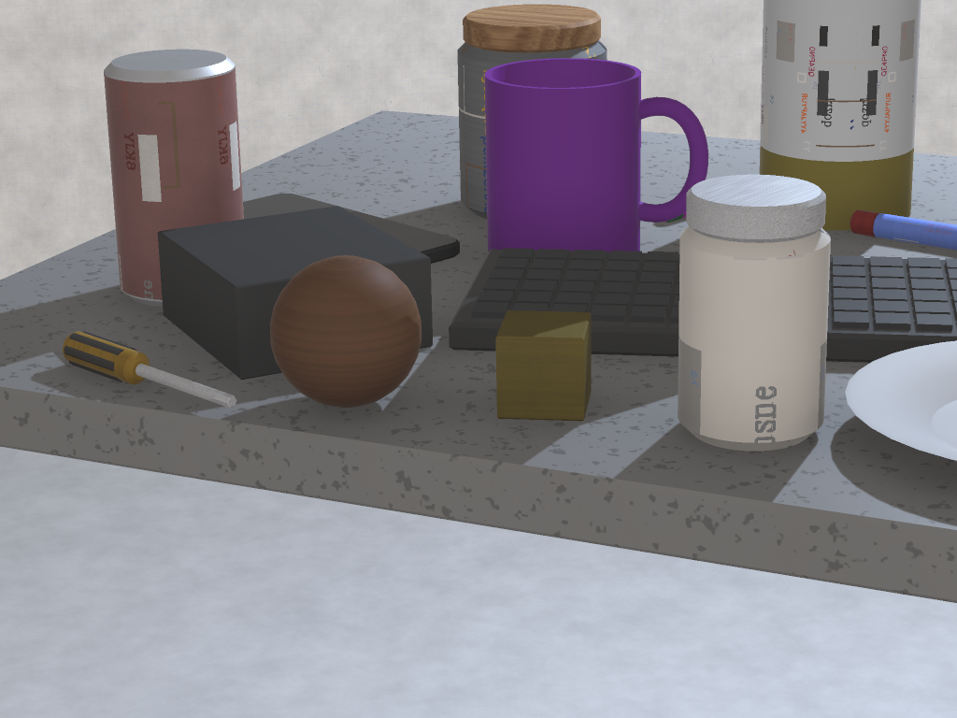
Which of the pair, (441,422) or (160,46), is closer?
(441,422)

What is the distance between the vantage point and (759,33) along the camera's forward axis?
362.6 cm

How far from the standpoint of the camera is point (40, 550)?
2.647 metres

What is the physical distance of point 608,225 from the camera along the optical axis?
112.4 cm

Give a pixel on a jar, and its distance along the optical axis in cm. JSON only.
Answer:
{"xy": [753, 311], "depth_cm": 85.1}

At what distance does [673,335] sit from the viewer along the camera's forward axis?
0.987 meters

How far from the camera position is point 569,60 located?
3.838 feet

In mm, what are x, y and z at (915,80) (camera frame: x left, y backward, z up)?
(-247, -1193, 157)

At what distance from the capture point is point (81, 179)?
11.907 feet

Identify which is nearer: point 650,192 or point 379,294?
point 379,294

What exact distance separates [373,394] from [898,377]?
229 mm

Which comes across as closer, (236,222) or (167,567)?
(236,222)

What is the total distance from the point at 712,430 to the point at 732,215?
92mm

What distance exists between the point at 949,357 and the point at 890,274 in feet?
0.390

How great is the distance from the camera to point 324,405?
0.939m

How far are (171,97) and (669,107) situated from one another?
0.873 ft

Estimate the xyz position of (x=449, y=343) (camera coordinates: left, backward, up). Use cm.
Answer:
(1.4, -100.5, 0.7)

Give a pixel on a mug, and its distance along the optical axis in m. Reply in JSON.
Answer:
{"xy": [575, 155], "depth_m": 1.105}

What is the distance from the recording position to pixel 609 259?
108.9cm
